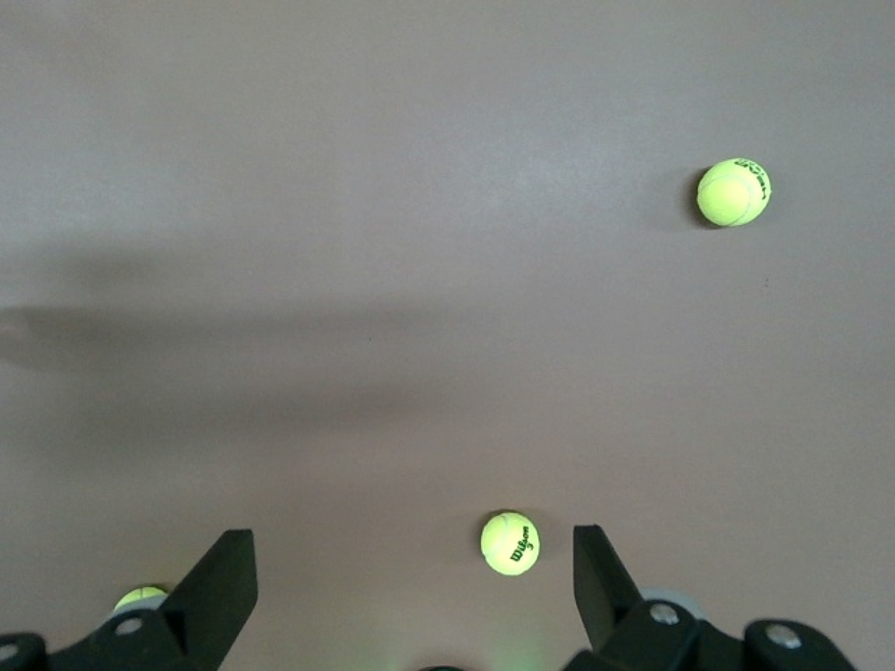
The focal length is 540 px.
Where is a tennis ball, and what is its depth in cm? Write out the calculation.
Position in the image: (734, 188)
Endpoints: (734, 158), (734, 225)
Span in the image = 225 - 158 = 67 px
Actual span ≈ 6.7 cm
Distance = focal length · actual span / span in the image = 540 · 6.7 / 67 = 54.0 cm
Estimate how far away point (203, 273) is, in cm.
61.2
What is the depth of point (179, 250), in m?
0.608
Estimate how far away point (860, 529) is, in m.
0.660
